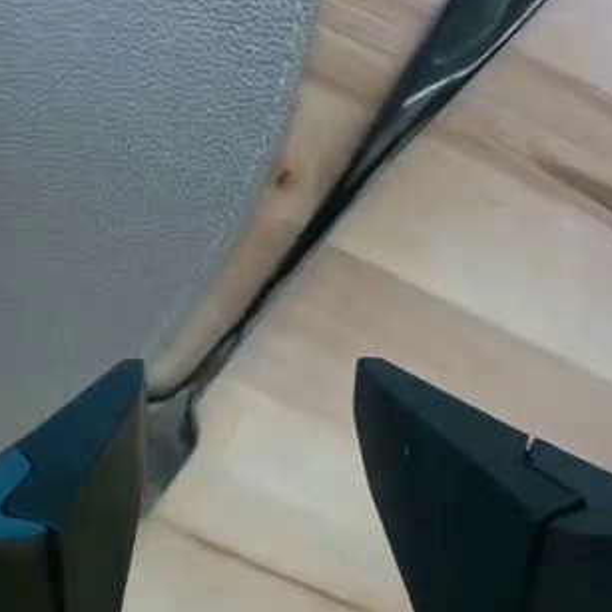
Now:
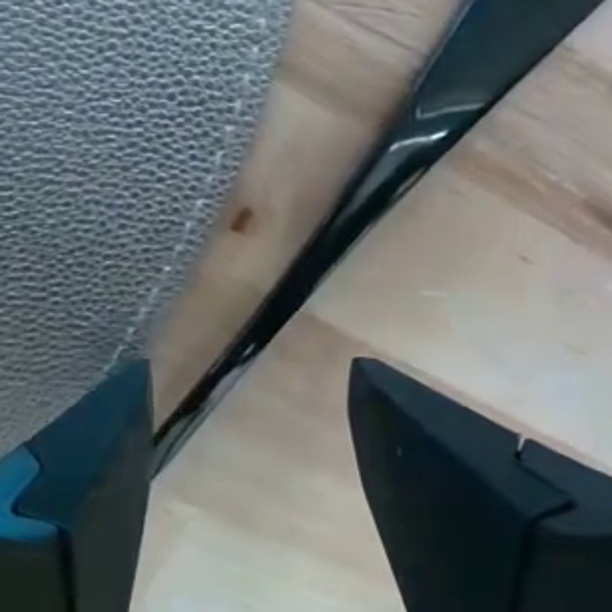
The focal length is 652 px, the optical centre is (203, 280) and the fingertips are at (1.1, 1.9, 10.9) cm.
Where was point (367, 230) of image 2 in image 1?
[372, 183]
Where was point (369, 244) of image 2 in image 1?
[374, 194]
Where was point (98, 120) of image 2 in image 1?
[183, 114]
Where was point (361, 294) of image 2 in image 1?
[371, 230]
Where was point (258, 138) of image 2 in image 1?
[290, 122]
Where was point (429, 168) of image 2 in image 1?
[415, 136]
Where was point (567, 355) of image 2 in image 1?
[531, 273]
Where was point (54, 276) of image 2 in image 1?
[156, 220]
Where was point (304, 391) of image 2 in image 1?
[335, 305]
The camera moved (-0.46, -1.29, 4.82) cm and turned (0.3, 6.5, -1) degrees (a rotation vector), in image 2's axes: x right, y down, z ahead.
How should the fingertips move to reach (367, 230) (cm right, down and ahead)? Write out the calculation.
In image 1: (372, 183)
Lens distortion: small
Corrected for the turn = (372, 183) rotated by (-0.3, -6.5, 1) degrees = (296, 191)
Parallax in x = 296 - 367 = -71 px
Pixels from centre = 296 - 203 = 93 px
Depth = (focal length · move right - pixels from centre · move ahead) / parallax = (652 · (-0.46) - 93 · 4.82) / (-71) = (-299.92 - 448.26) / (-71) = -748.18 / (-71) = 10.5 cm
Right of the camera = (x - centre x) · depth / focal length = (367 - 203) · 10.5 / 652 = 2.6 cm
Down from the camera = (y - centre y) · depth / focal length = (230 - 280) · 10.5 / 652 = -0.8 cm
Offset = (right, down, depth) - fingertips = (2.6, -0.8, 10.5) - (1.1, 1.9, 10.9) = (1.5, -2.7, -0.4) cm
Between the fingers? no
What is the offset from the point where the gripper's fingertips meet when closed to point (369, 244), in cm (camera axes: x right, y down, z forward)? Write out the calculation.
In image 1: (374, 194)
Lens distortion: small
Corrected for the turn = (374, 194) rotated by (-0.3, -6.5, 1) degrees = (298, 202)
Parallax in x = 298 - 369 = -71 px
Pixels from centre = 298 - 203 = 95 px
Depth = (focal length · move right - pixels from centre · move ahead) / parallax = (652 · (-0.46) - 95 · 4.82) / (-71) = (-299.92 - 457.9) / (-71) = -757.82 / (-71) = 10.7 cm
Right of the camera = (x - centre x) · depth / focal length = (369 - 203) · 10.7 / 652 = 2.7 cm
Down from the camera = (y - centre y) · depth / focal length = (244 - 280) · 10.7 / 652 = -0.6 cm
Offset = (right, down, depth) - fingertips = (2.7, -0.6, 10.7) - (1.1, 1.9, 10.9) = (1.6, -2.5, -0.2) cm
Between the fingers? no
